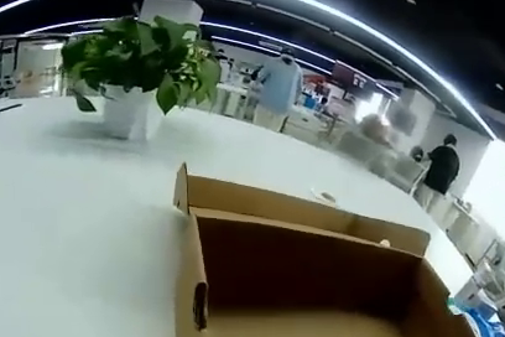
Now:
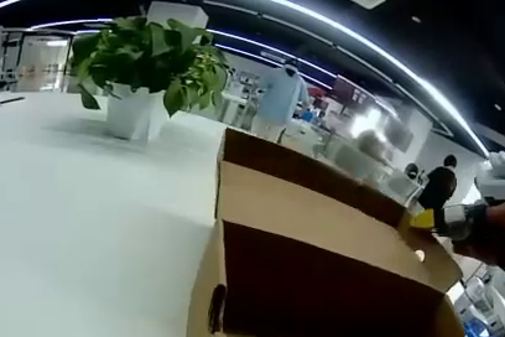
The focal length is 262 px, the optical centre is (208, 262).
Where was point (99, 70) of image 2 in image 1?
[91, 72]
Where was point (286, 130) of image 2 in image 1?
[289, 118]
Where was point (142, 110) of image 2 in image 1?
[138, 110]
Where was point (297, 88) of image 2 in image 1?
[295, 76]
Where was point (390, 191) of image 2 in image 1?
[396, 174]
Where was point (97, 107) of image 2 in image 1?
[92, 109]
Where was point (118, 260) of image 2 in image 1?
[116, 262]
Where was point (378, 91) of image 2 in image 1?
[378, 74]
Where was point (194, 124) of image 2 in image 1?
[193, 119]
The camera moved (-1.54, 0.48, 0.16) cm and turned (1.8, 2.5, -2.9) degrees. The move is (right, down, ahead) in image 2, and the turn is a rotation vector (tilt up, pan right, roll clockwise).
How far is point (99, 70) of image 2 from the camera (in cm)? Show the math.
Same point in image 1: (91, 72)
Lens distortion: too large to triangulate
Depth ≈ 38.0 cm
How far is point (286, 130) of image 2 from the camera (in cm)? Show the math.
Same point in image 1: (289, 118)
Lens distortion: too large to triangulate
Depth ≈ 261.6 cm
